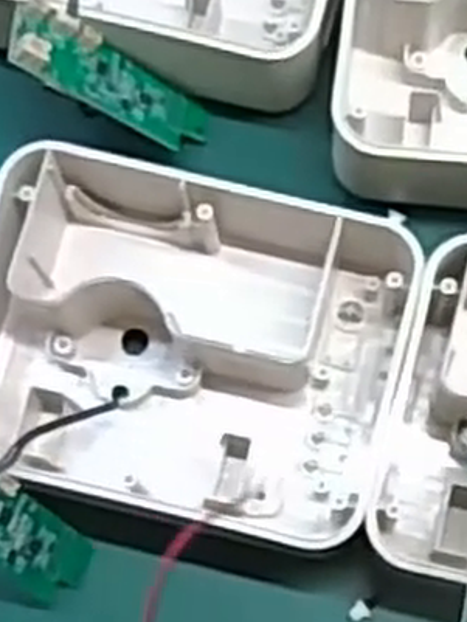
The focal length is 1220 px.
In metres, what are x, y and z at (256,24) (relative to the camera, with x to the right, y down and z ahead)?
(0.008, -0.093, 0.415)

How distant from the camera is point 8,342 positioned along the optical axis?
1.281ft

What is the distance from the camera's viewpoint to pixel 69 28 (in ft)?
1.26

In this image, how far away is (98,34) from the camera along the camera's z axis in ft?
1.27

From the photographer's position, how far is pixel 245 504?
14.58 inches

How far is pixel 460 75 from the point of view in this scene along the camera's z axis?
402 millimetres

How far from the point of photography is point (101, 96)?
15.34 inches

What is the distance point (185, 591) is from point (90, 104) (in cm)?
15.9

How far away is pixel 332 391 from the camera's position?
38.1 centimetres

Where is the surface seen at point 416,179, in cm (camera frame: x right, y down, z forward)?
(5.9, -4.2, 39.5)

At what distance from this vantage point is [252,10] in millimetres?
417

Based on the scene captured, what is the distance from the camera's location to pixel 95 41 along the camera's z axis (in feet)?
1.27

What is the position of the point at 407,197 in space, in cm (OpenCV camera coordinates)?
(5.6, -3.6, 39.7)
